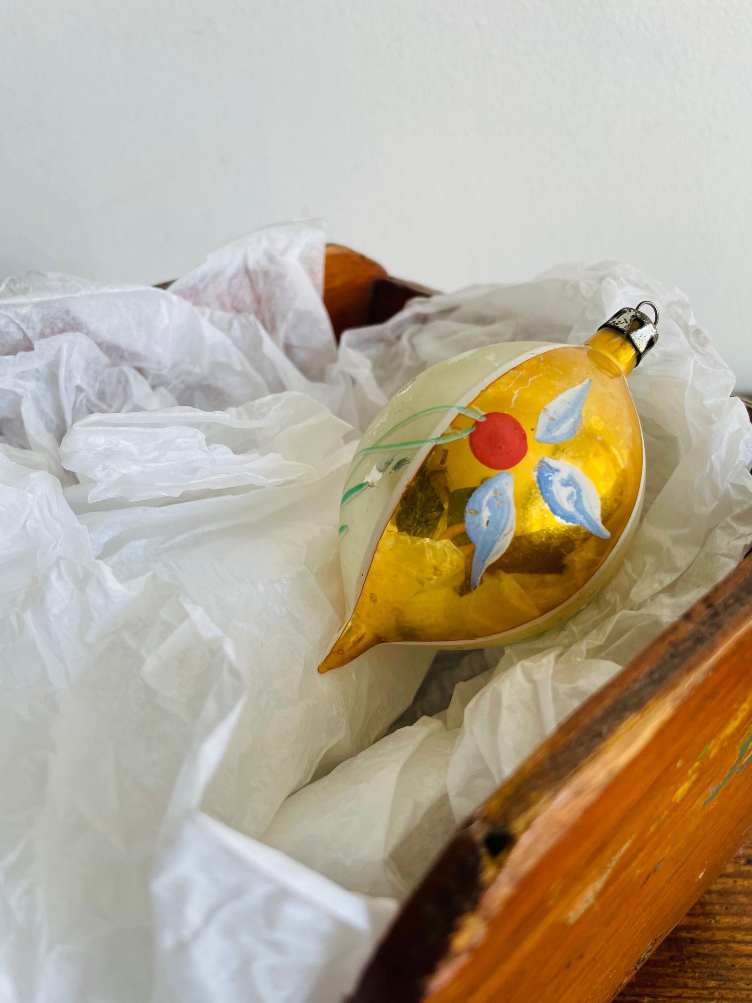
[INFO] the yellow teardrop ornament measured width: 5.1 cm
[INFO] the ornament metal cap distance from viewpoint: 22.8 cm
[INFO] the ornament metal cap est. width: 1.0 cm
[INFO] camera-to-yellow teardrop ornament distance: 20.5 cm
